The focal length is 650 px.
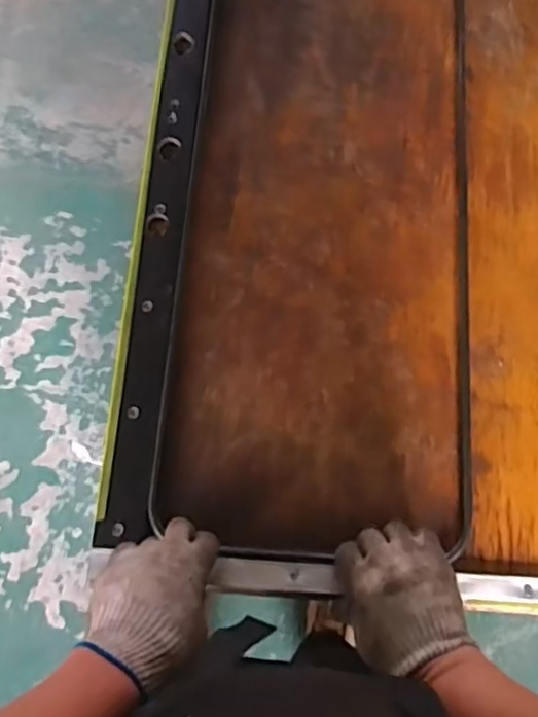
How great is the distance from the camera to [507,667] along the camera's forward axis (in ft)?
4.39

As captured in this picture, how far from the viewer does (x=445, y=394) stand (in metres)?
0.70

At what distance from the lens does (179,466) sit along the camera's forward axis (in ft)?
2.27

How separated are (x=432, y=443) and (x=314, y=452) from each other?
0.13m

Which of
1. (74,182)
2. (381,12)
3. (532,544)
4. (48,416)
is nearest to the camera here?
(532,544)

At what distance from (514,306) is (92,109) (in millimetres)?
1364

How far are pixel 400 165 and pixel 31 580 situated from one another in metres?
1.13

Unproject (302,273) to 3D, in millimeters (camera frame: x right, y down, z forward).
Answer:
(40, -98, 744)

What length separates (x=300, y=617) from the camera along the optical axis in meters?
1.33

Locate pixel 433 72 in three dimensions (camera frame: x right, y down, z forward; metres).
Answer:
(0.210, -0.364, 0.817)

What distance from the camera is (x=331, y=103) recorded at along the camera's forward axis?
80.6cm

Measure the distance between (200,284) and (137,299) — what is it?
0.07m

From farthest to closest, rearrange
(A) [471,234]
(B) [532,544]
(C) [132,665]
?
(A) [471,234] > (B) [532,544] > (C) [132,665]

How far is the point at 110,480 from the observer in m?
0.68

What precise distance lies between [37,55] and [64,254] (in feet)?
1.95

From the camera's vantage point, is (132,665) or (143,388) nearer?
(132,665)

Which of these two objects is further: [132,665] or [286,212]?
[286,212]

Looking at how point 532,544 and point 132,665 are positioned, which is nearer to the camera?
point 132,665

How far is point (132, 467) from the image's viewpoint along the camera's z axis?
690 millimetres

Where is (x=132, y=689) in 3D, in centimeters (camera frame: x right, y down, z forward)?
(-10.1, 24.7, 49.7)

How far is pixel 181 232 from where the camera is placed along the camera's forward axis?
75.9 cm

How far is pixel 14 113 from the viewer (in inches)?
65.02

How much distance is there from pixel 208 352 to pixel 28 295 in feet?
3.15
